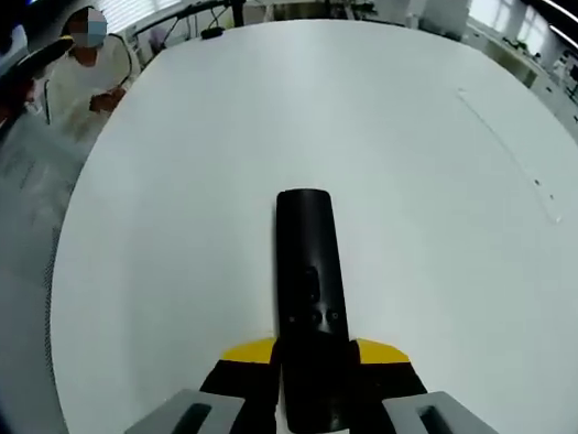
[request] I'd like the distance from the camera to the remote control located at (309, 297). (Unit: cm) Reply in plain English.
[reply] 12.2 cm.
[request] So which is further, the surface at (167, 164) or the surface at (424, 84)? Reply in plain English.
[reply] The farther one is the surface at (424, 84).
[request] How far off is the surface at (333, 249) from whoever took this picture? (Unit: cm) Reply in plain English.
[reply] Close to 14.0 cm.
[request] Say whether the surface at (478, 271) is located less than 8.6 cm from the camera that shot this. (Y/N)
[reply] N
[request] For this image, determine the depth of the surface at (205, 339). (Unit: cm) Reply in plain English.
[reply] The surface at (205, 339) sits about 14.1 cm away.
